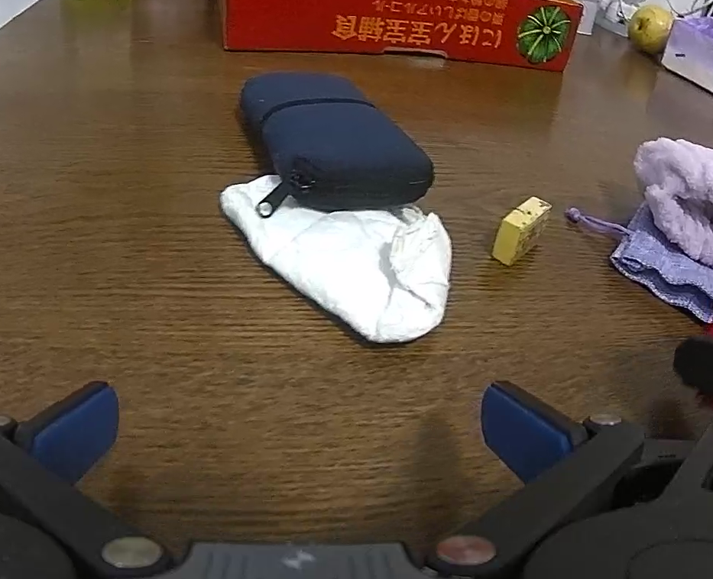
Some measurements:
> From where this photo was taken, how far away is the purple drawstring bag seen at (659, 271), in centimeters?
25.0 cm.
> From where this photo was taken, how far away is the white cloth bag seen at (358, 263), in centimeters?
21.9 cm.
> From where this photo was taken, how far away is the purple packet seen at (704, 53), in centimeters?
57.1 cm.
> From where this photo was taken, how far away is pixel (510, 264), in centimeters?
25.0 cm.
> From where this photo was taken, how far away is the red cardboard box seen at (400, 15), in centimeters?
42.7 cm.
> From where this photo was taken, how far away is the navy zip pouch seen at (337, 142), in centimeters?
25.0 cm.
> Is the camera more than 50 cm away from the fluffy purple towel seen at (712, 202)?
No.
